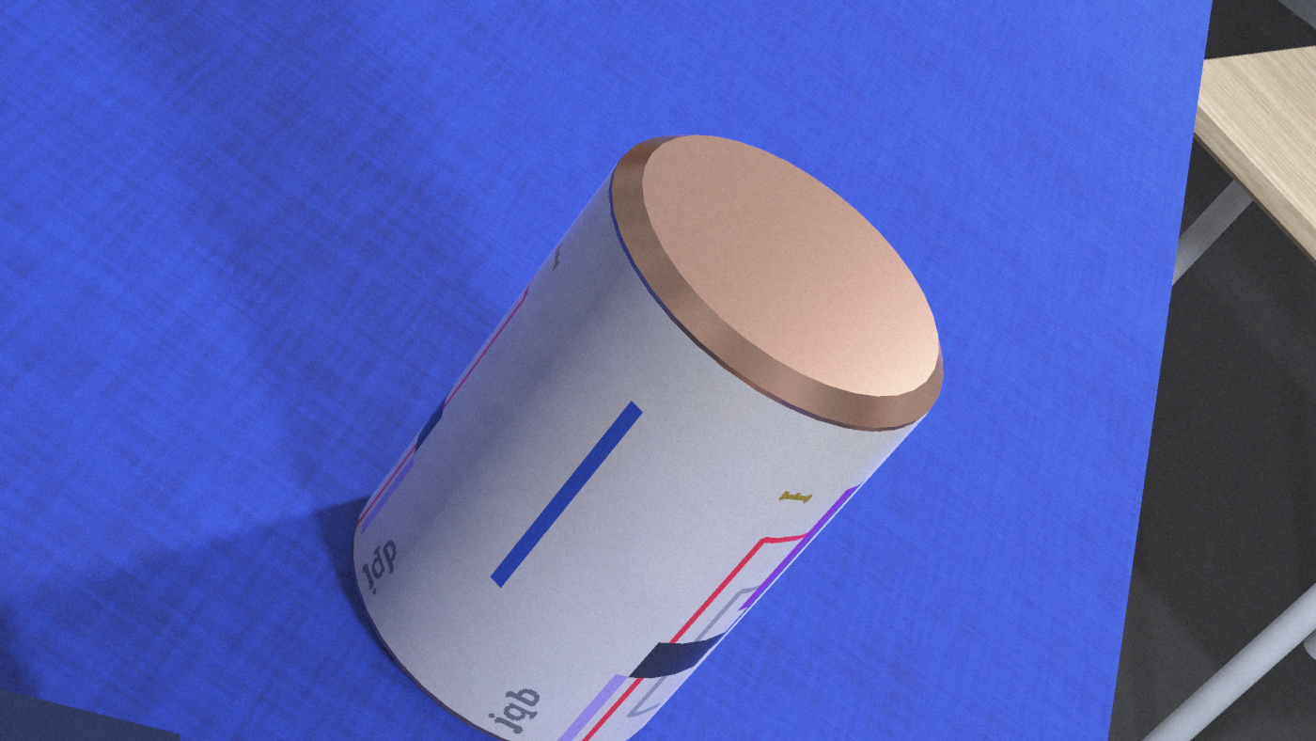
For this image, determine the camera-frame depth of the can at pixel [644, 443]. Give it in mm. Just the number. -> 429
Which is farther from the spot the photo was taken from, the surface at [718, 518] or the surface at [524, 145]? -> surface at [524, 145]
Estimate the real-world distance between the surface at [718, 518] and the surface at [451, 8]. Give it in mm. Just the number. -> 273
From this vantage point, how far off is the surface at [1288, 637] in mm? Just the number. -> 2026
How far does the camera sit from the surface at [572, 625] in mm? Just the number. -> 453
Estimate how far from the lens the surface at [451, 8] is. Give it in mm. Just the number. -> 668
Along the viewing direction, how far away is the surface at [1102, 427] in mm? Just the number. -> 710
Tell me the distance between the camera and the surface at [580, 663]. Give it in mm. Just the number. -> 459
